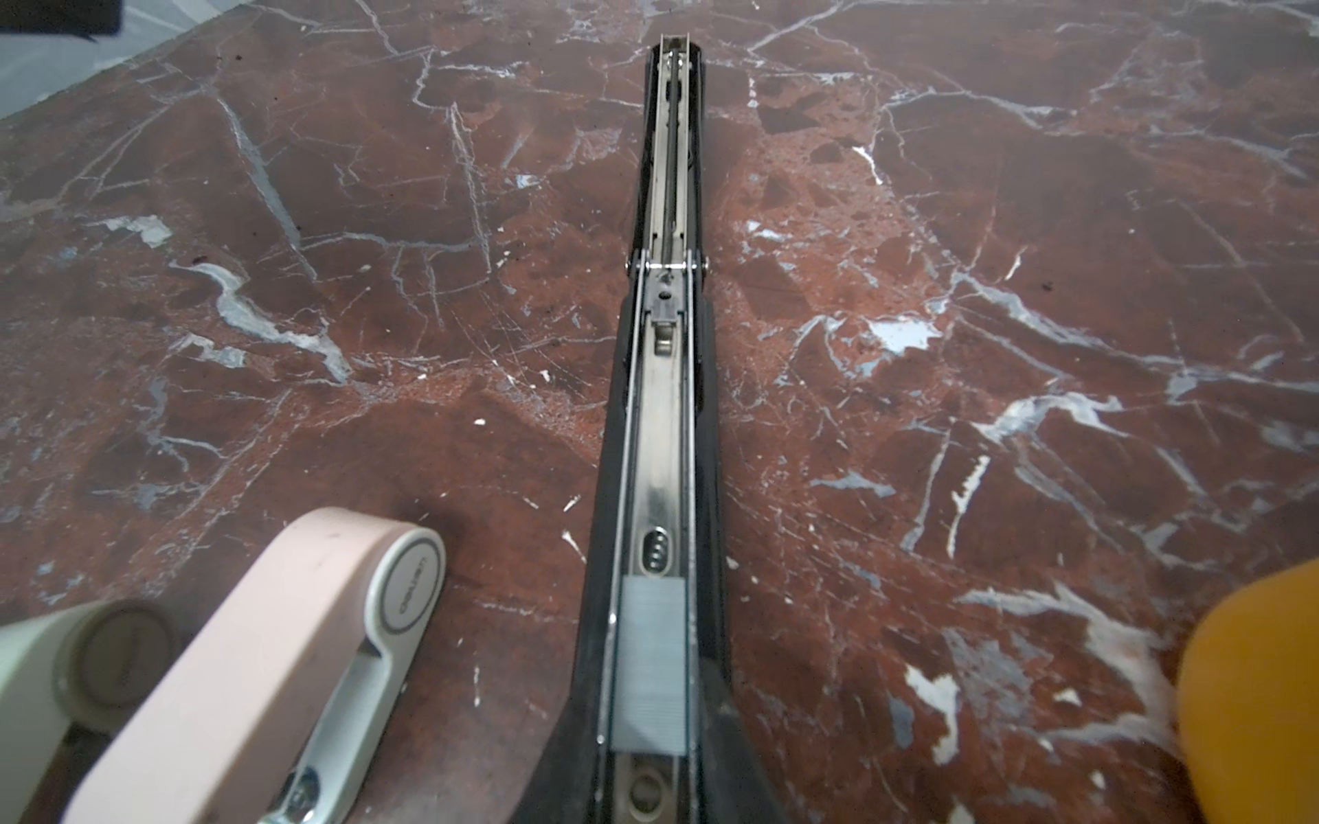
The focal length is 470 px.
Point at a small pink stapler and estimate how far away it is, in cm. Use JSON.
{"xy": [286, 682], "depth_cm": 8.6}
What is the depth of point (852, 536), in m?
0.123
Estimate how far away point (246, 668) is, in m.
0.087
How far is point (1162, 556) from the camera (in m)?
0.114
